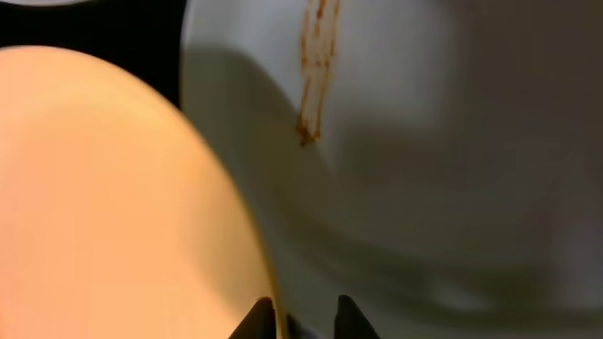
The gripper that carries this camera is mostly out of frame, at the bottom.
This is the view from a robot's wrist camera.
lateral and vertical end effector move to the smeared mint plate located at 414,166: 3.7cm to the right, 3.2cm up
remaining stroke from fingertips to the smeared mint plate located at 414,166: 3.8cm
